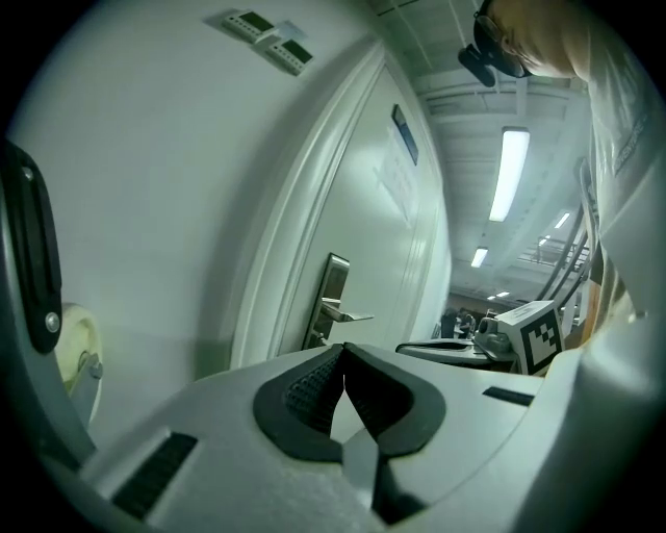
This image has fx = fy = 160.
dist the plate at (331, 297) to point (248, 189) (cm)?
Measured in 3D, the distance from the plate at (331, 297) to point (248, 189) is 27.2 cm.

Looking at this photo, is point (210, 338) or the plate at (331, 297) farther from where the picture was taken?
Comparing point (210, 338) with the plate at (331, 297), the object at greater depth is the plate at (331, 297).

Give me the depth of point (282, 397). Give it in cm.
The camera sees point (282, 397) at a depth of 5.0 cm.

Estimate how far from the lens point (406, 131) is. Give it in cm.
In camera coordinates, point (406, 131) has a depth of 53.1 cm.

